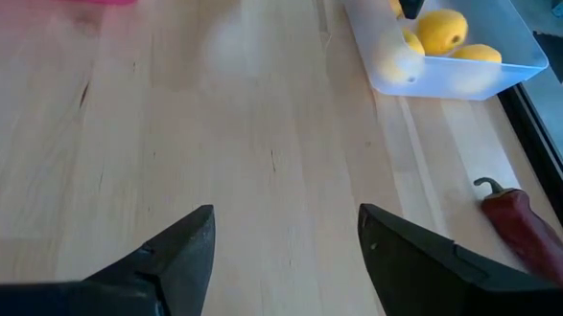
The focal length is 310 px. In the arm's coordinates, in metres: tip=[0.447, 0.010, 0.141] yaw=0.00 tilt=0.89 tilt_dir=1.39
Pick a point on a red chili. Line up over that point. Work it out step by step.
Red chili: at (527, 235)
Going straight down, the gripper lands at: (228, 282)
Error right in the image ≈ 0.267 m
Error up in the image ≈ 0.046 m
Image right, in the arm's axes = (cos(yaw), sin(yaw)) = (cos(0.00), sin(0.00)) = (1.000, 0.000)
Image up, in the arm's axes = (-sin(yaw), cos(yaw)) = (0.000, 1.000)
Move = error right × image right + error up × image up = 0.267 × (1.000, 0.000) + 0.046 × (0.000, 1.000) = (0.267, 0.046) m
New position = tip + move = (0.447, 0.010) + (0.267, 0.046) = (0.714, 0.056) m
Distance to move = √(0.267² + 0.046²) = 0.271 m
Lined up before the move (within 0.02 m)? 0.271 ≥ 0.02, so no
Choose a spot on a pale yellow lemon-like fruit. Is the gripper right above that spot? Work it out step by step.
Pale yellow lemon-like fruit: at (442, 24)
Going straight down, the gripper lands at: (228, 282)
Error right in the image ≈ 0.228 m
Error up in the image ≈ 0.283 m
Image right, in the arm's axes = (cos(yaw), sin(yaw)) = (cos(0.00), sin(0.00)) = (1.000, 0.000)
Image up, in the arm's axes = (-sin(yaw), cos(yaw)) = (0.000, 1.000)
Move = error right × image right + error up × image up = 0.228 × (1.000, 0.000) + 0.283 × (0.000, 1.000) = (0.228, 0.283) m
New position = tip + move = (0.447, 0.010) + (0.228, 0.283) = (0.675, 0.293) m
Distance to move = √(0.228² + 0.283²) = 0.363 m
Lined up (within 0.02 m)? 0.363 ≥ 0.02, so no
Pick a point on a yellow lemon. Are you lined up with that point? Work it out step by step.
Yellow lemon: at (479, 52)
Going straight down, the gripper lands at: (228, 282)
Error right in the image ≈ 0.256 m
Error up in the image ≈ 0.239 m
Image right, in the arm's axes = (cos(yaw), sin(yaw)) = (cos(0.00), sin(0.00)) = (1.000, 0.000)
Image up, in the arm's axes = (-sin(yaw), cos(yaw)) = (0.000, 1.000)
Move = error right × image right + error up × image up = 0.256 × (1.000, 0.000) + 0.239 × (0.000, 1.000) = (0.256, 0.239) m
New position = tip + move = (0.447, 0.010) + (0.256, 0.239) = (0.703, 0.249) m
Distance to move = √(0.256² + 0.239²) = 0.350 m
Lined up (within 0.02 m)? 0.350 ≥ 0.02, so no
